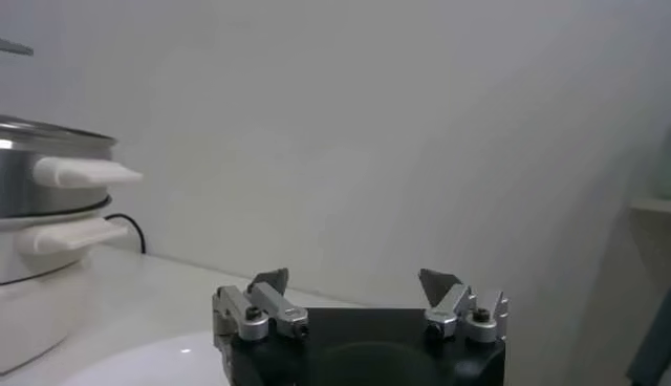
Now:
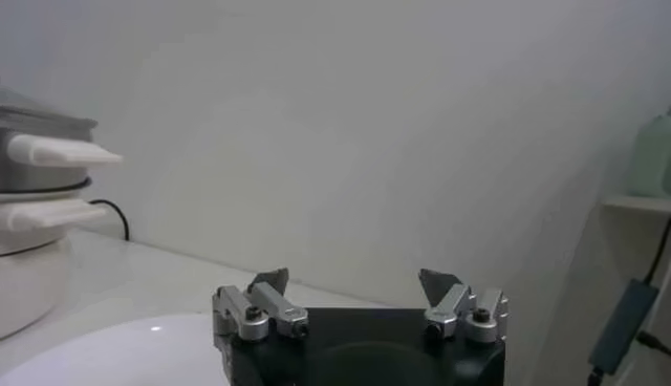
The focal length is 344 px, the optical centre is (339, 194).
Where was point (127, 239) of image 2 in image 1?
[143, 252]
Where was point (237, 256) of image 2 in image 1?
[254, 268]
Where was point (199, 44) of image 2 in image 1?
[212, 56]
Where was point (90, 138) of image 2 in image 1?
[110, 156]
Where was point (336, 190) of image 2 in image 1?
[353, 199]
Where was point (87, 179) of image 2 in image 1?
[107, 198]
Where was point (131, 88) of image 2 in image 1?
[145, 102]
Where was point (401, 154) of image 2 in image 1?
[418, 161]
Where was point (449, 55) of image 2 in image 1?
[465, 59]
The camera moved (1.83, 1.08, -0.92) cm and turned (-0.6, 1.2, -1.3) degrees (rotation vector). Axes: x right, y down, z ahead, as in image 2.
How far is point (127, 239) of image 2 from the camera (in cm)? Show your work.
Match in image 1: (143, 252)
Lens distortion: small
Without the rotation = (143, 252) rotated by (0.6, -1.2, 1.3) degrees = (132, 244)
Parallax in x = 132 − 127 = 5 px, too small to triangulate
Estimated depth ≈ 67.9 cm
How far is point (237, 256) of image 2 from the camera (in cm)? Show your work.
Match in image 1: (254, 268)
Lens distortion: small
Without the rotation = (254, 268) rotated by (0.6, -1.2, 1.3) degrees = (245, 263)
Parallax in x = 245 − 237 = 8 px, too small to triangulate
Estimated depth ≈ 66.5 cm
